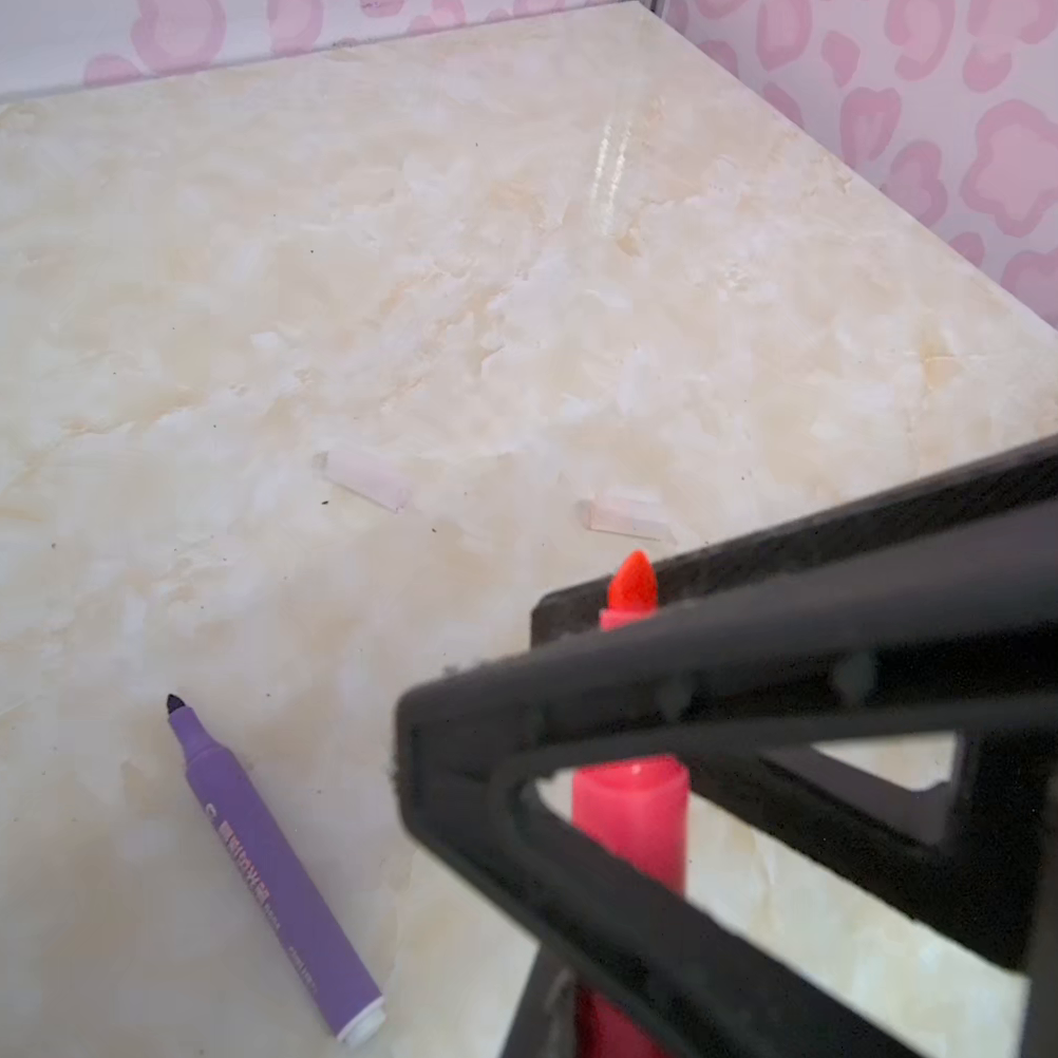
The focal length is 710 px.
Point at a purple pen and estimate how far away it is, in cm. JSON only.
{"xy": [328, 965], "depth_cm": 21.3}
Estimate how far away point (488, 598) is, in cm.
30.1
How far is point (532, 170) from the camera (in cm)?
46.6
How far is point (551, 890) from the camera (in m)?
0.070
